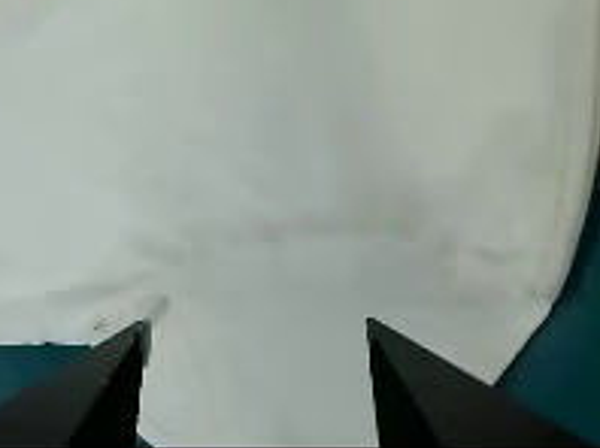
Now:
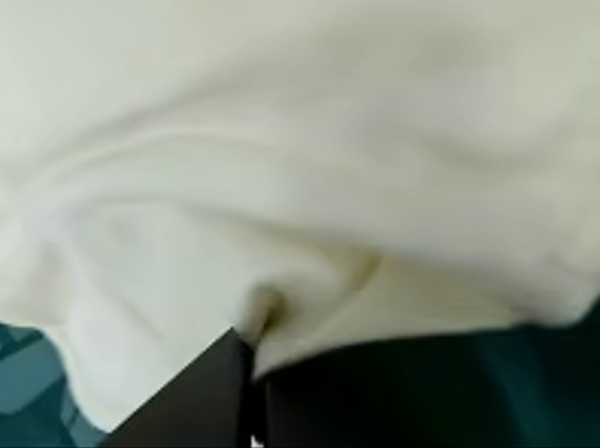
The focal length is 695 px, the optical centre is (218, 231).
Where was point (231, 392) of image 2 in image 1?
on the gripper
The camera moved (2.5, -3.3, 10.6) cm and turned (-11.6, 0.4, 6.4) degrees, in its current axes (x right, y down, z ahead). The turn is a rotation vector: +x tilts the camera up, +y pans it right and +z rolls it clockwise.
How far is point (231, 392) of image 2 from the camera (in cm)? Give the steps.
Same point in image 1: it moves with the camera, so can't triangulate
Depth by eye ≈ 12.7 cm
